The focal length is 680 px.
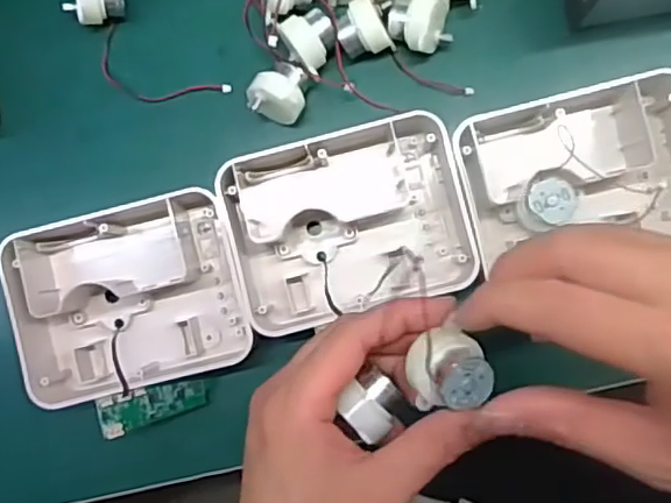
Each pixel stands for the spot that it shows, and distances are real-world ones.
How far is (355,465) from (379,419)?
2.7 centimetres

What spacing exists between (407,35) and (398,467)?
0.24 meters

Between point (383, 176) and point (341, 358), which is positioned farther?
point (383, 176)

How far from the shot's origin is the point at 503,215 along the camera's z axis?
15.02 inches

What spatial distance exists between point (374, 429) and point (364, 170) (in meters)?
0.17

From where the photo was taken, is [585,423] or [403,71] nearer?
[585,423]

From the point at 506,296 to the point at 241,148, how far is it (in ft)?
0.74

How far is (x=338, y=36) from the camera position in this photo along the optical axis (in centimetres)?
38.2

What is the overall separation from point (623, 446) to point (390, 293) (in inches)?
7.18

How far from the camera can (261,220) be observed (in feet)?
1.32

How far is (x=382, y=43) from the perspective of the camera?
0.38 m

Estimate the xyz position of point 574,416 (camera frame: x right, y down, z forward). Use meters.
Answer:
(0.083, 0.057, 0.235)

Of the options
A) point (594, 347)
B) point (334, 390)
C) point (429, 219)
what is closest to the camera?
point (594, 347)

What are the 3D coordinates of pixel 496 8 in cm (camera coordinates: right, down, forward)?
(9.5, -14.3, 39.7)

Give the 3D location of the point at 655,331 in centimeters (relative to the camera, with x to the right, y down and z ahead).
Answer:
(9.8, 2.4, 20.6)

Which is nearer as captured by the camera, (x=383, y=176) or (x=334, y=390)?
(x=334, y=390)

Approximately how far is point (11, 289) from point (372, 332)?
21.6 cm

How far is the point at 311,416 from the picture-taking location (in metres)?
0.27

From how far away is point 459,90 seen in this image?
0.40m

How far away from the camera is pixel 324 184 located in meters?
0.41

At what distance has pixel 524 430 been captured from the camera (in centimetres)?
24.0

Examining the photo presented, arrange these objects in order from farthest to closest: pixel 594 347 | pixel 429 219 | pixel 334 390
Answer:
pixel 429 219, pixel 334 390, pixel 594 347

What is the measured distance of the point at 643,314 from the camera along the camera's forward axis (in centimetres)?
20.8
